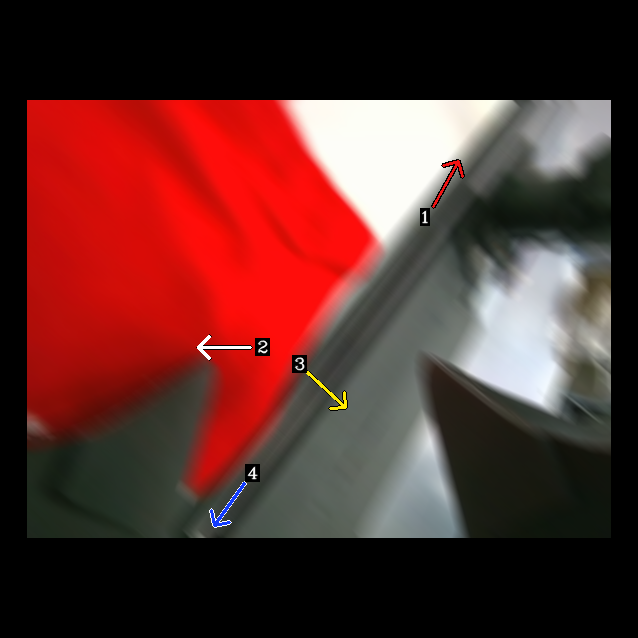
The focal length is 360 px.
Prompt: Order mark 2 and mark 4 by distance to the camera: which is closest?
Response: mark 2

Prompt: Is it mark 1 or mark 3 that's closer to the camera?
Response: mark 3

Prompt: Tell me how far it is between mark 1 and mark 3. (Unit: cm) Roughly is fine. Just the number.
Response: 24

